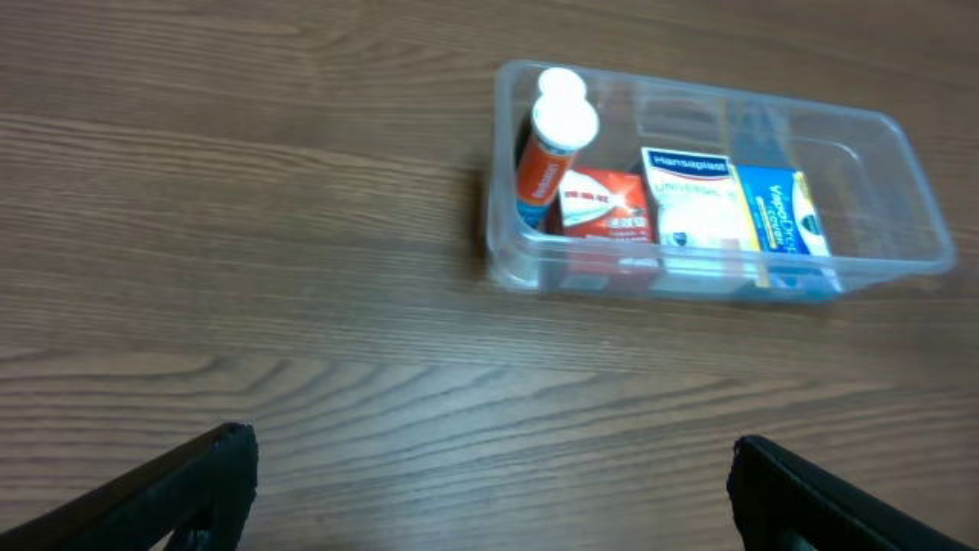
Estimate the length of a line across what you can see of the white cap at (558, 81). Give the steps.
Real size ≈ 2.8 cm
Edges: (539, 80), (585, 84)
Apparent size = √((585 − 539)² + (84 − 80)²) = 46 px
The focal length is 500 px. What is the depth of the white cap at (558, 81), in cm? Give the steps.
Distance from the camera = focal length × real size ÷ apparent size = 500 × 2.8 ÷ 46 = 30.4 cm
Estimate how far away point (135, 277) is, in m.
0.310
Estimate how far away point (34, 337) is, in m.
0.286
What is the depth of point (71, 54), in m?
0.359
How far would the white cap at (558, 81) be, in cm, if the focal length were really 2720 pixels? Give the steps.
Distance from the camera = focal length × real size ÷ apparent size = 2720 × 2.8 ÷ 46 = 165.6 cm
